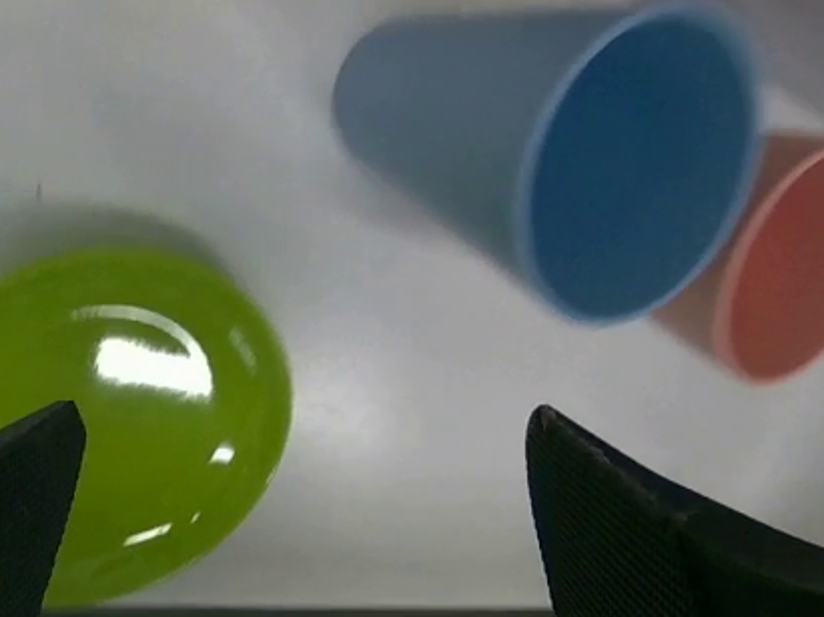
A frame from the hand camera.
To get closer to the blue cup, which way should the gripper slide sideways in the camera's view, left or right?
[a] right [b] left
Answer: a
Suppose a toy car drives from the blue cup straight to the photo's left side. Does it have to cross the middle of the photo?
[a] yes [b] no
Answer: a
